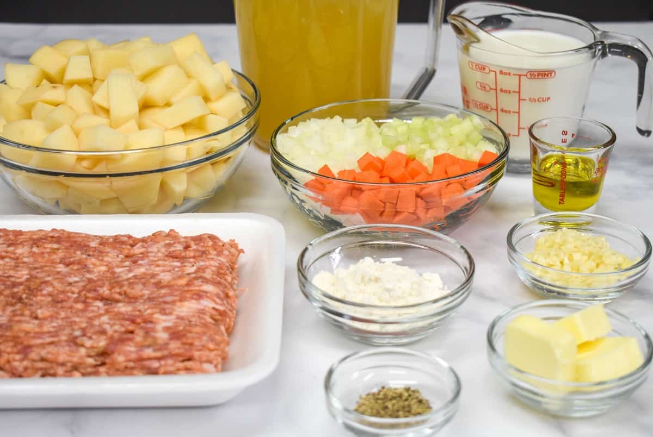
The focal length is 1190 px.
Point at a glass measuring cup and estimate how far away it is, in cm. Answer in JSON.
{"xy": [568, 163], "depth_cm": 70.6}
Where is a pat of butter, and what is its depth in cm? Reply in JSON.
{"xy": [540, 348], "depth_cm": 55.6}
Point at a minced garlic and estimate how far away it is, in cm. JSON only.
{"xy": [577, 258], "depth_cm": 64.3}
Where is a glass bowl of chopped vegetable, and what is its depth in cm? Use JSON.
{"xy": [388, 163], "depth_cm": 69.7}
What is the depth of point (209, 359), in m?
0.567
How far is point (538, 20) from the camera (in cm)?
80.3
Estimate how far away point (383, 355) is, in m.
0.592
